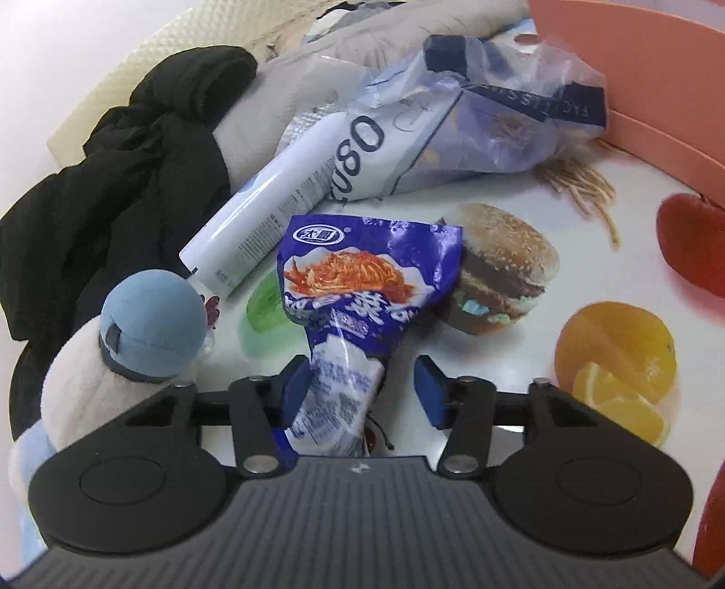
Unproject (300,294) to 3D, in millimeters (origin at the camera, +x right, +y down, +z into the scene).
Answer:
(-34, 5, 184)

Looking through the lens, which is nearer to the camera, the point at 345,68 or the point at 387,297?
the point at 387,297

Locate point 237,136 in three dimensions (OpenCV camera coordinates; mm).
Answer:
(-159, -189, 383)

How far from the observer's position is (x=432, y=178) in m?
0.23

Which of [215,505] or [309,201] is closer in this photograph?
[215,505]

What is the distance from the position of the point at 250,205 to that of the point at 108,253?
0.21m

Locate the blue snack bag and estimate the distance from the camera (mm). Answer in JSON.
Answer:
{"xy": [358, 308], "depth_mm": 159}

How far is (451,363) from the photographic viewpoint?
0.16 meters

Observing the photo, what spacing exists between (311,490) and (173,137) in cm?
50.2

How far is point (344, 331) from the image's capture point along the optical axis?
148mm

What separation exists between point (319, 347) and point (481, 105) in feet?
0.56

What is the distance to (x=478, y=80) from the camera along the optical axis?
0.591ft

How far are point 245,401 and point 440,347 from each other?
0.369 feet

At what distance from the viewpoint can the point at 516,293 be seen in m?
0.17

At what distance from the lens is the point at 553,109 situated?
0.562ft

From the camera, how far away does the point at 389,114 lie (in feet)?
0.71

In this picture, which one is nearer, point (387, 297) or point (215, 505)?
point (215, 505)

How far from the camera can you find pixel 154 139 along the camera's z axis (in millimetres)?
407
